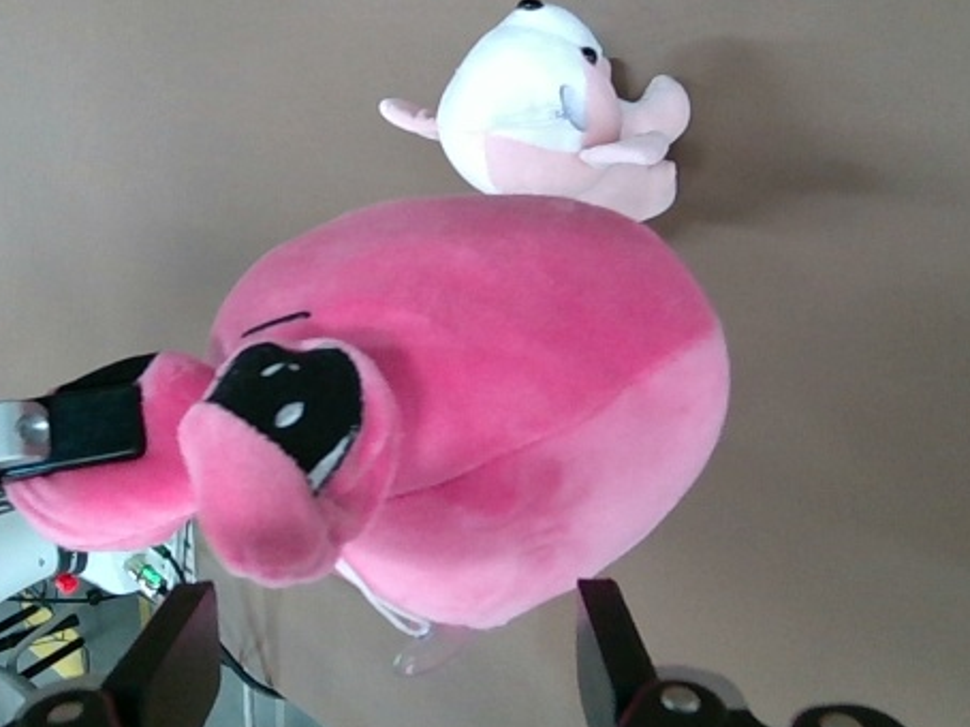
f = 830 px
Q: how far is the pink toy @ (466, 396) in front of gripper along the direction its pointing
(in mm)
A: 38
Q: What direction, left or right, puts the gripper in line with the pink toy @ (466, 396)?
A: right
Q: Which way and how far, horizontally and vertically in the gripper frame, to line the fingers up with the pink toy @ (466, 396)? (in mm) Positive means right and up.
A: 15, 35
